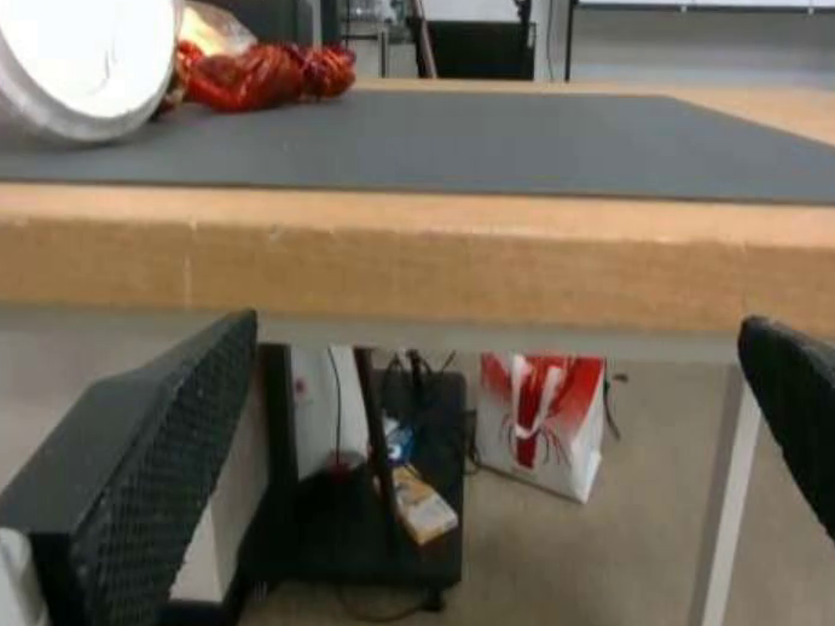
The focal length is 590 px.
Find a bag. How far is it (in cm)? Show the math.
Location: (541, 401)
Edges: (476, 424), (602, 430)
Apparent size = sqrt((602 - 476)^2 + (430 - 424)^2) = 126 px
Actual size: about 29.9 cm
Distance from the camera = focal length * actual size / apparent size = 590 * 29.9 / 126 = 140.0 cm
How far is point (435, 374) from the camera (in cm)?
165.8
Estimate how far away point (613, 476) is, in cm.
144.7
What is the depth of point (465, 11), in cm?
265.8
